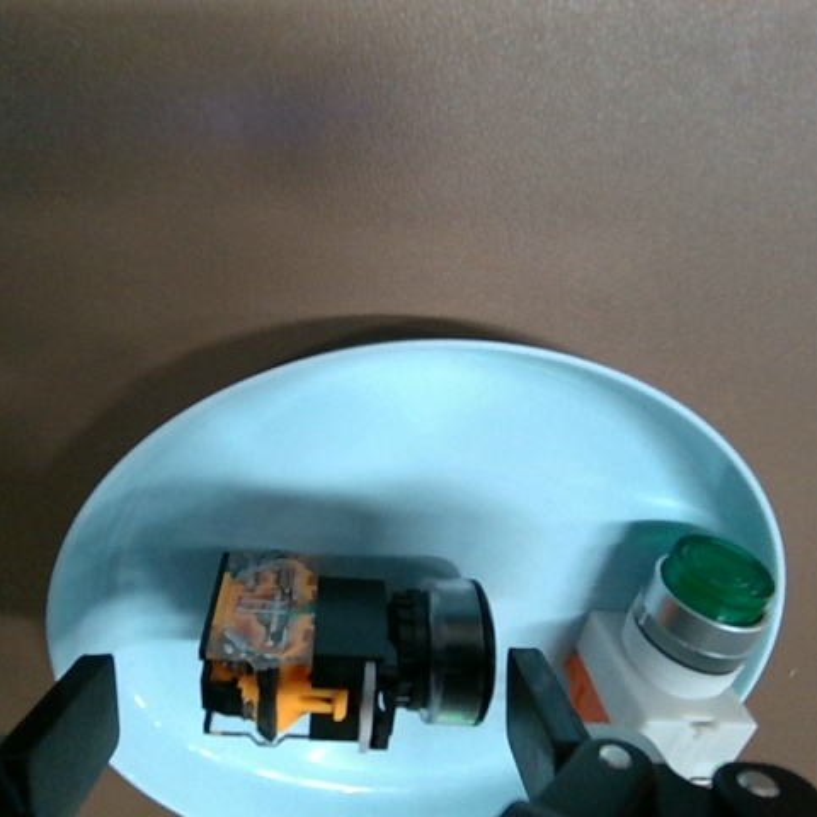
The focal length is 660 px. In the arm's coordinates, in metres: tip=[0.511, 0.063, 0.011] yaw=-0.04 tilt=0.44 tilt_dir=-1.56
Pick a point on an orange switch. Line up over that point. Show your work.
Orange switch: at (342, 647)
Going straight down, the gripper lands at: (316, 665)
Gap right in the picture ≈ 0.007 m
Gap up in the picture ≈ 0.016 m
Picture right, in the arm's axes = (cos(yaw), sin(yaw)) = (cos(-0.04), sin(-0.04)) = (0.999, -0.040)
Picture up, in the arm's axes = (-sin(yaw), cos(yaw)) = (0.040, 0.999)
Move = gap right × picture right + gap up × picture up = 0.007 × (0.999, -0.040) + 0.016 × (0.040, 0.999) = (0.008, 0.016) m
Target = tip + move = (0.511, 0.063) + (0.008, 0.016) = (0.519, 0.079) m
Length of the move = √(0.008² + 0.016²) = 0.018 m
Already lined up (within 0.02 m)? 0.018 < 0.02, so yes
